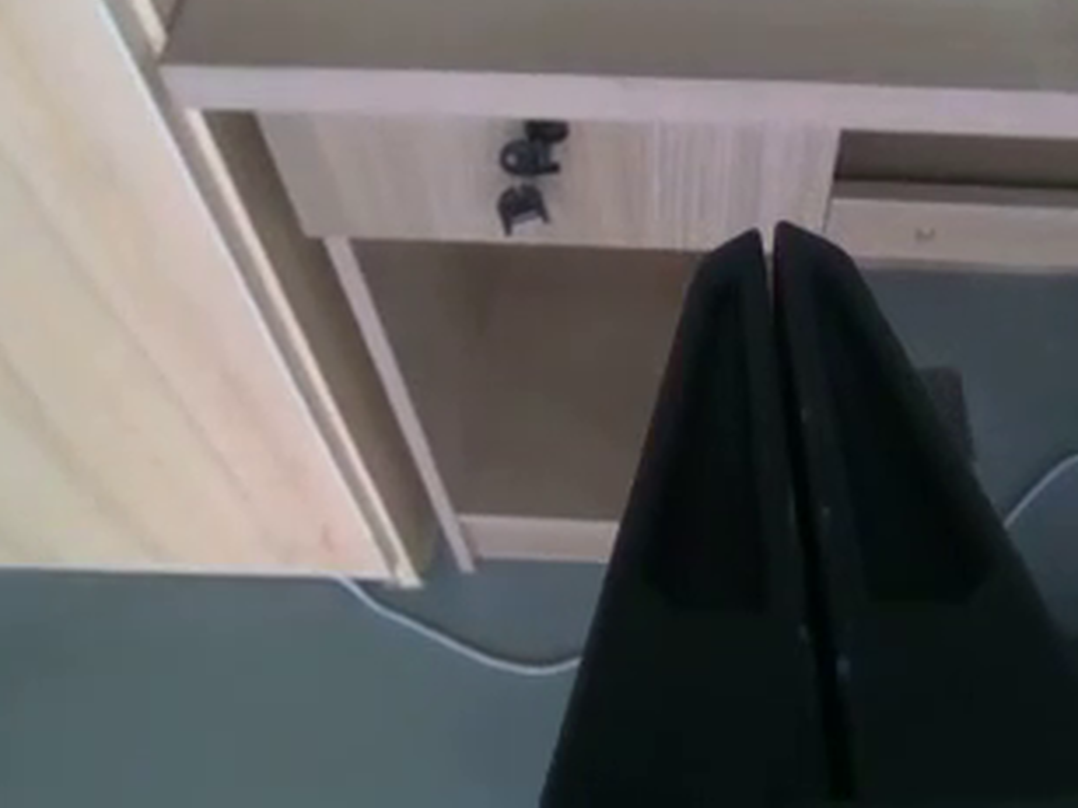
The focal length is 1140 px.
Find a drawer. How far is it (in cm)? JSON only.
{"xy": [659, 187], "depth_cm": 61.5}
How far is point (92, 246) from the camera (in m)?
0.659
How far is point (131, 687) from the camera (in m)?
1.095
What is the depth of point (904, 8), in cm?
55.8
